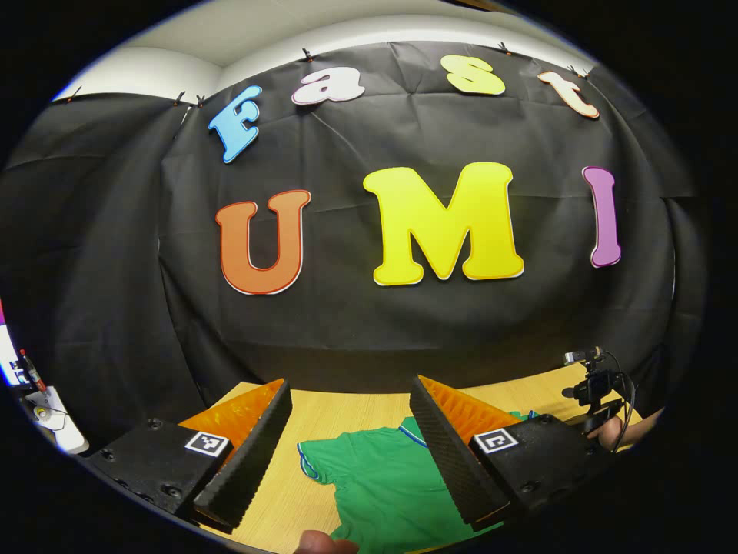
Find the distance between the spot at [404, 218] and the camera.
The distance from the camera to the spot at [404, 218] is 54.7 cm.
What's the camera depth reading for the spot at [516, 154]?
The spot at [516, 154] has a depth from the camera of 48.0 cm.
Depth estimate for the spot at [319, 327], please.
Measured from the camera, the spot at [319, 327] is 59.0 cm away.
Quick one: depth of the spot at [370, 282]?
Measured from the camera, the spot at [370, 282] is 57.0 cm away.
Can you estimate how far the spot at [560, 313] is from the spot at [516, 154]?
The actual distance between the spot at [516, 154] and the spot at [560, 313] is close to 47.5 cm.
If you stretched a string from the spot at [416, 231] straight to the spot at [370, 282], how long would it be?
The vector from the spot at [416, 231] to the spot at [370, 282] has a length of 17.2 cm.
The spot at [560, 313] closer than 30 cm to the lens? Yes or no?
No.
